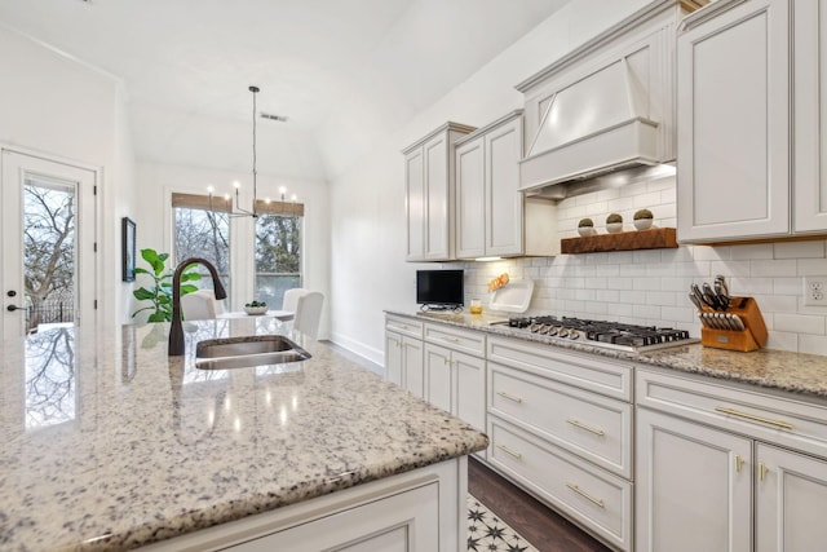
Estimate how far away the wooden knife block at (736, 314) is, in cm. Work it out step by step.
Opposite edges: (700, 329), (767, 329)
Actual size ≈ 28.8 cm
Size in the image = 767 - 700 = 67 px
Focal length ≈ 410 px
Distance = focal length · actual size / size in the image = 410 · 28.8 / 67 = 176.2 cm
